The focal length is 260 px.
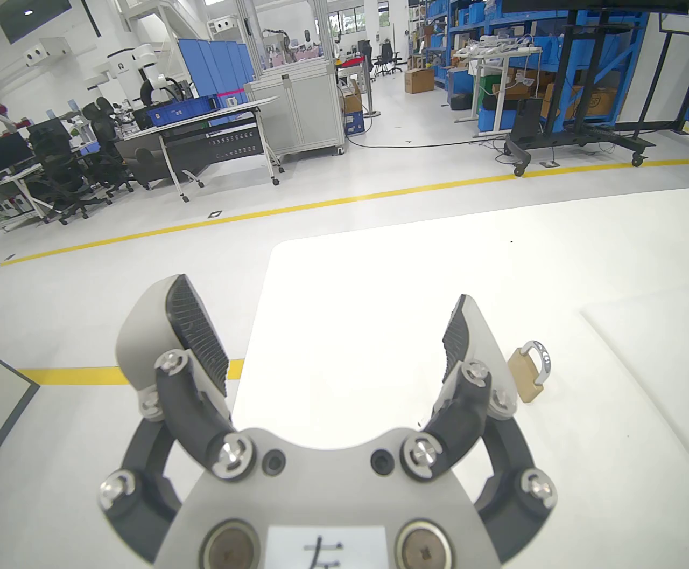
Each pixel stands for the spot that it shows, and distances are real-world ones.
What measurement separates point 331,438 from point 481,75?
354.3cm

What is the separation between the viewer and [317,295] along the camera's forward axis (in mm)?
397

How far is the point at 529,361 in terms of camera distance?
0.248 m

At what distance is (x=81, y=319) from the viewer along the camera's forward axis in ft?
5.457

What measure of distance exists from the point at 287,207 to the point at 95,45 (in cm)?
574.4

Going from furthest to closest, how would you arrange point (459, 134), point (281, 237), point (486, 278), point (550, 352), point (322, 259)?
point (459, 134)
point (281, 237)
point (322, 259)
point (486, 278)
point (550, 352)

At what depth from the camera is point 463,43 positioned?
9.567ft

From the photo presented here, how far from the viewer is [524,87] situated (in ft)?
6.722

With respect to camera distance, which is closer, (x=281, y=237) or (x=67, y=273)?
(x=281, y=237)

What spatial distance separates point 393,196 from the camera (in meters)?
2.058

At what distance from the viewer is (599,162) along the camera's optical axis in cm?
187.9

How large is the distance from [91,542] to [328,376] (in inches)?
51.04

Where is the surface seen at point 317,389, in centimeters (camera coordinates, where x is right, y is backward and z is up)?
(-2.1, -29.6, -12.1)

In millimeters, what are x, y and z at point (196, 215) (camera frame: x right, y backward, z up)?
(-1359, -2483, 679)

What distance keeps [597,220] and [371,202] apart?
1.744m

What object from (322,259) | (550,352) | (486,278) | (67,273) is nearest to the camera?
(550,352)

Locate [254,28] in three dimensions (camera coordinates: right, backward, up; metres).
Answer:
(-0.792, -2.361, 2.509)

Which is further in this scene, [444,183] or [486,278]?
[444,183]

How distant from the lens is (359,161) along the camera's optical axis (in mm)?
2679

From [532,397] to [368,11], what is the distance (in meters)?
7.237

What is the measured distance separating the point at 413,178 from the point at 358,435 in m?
2.315

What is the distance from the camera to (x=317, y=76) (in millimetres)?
2517
